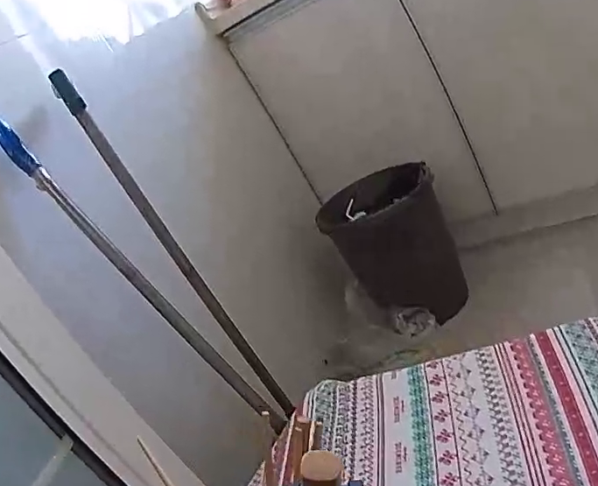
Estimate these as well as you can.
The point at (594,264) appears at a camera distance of 103cm.
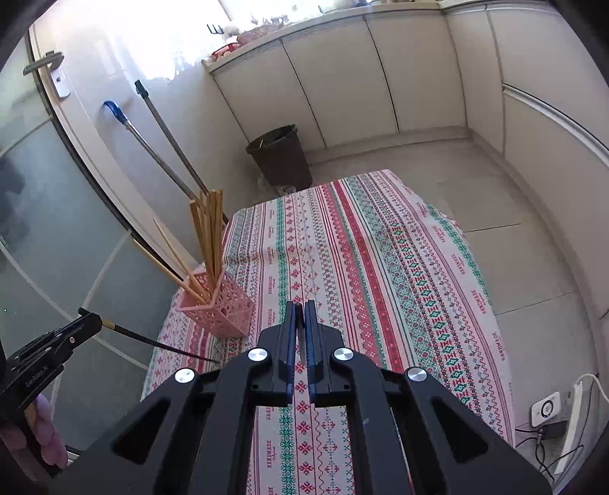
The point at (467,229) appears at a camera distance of 63cm.
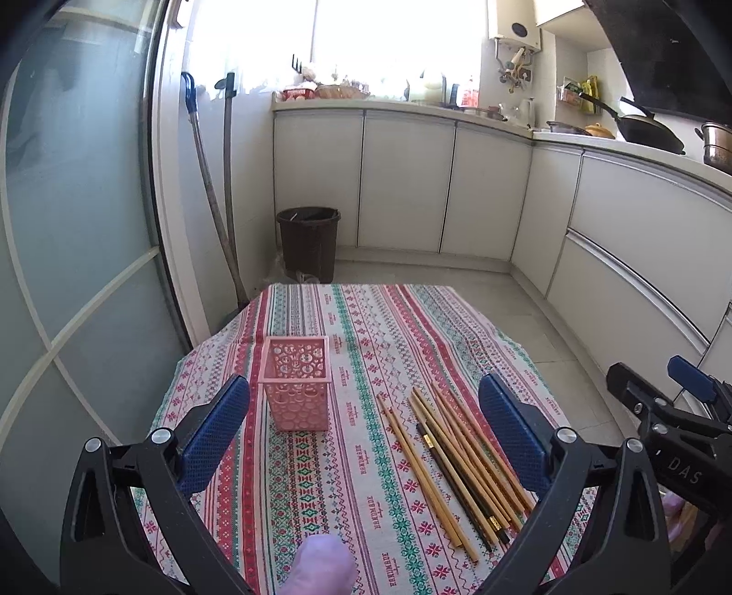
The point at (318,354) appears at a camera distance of 35cm.
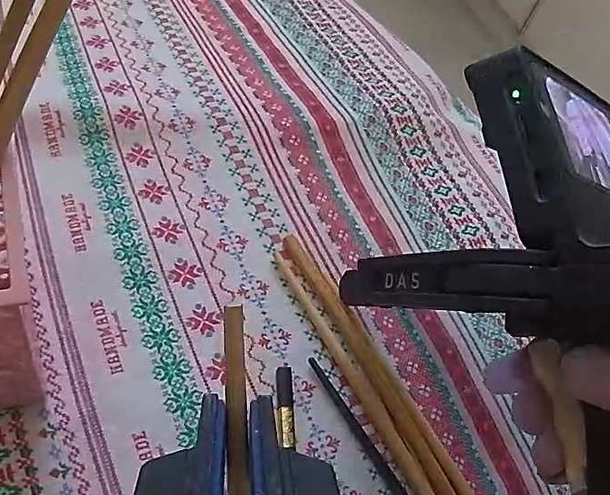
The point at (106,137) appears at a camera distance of 33cm.
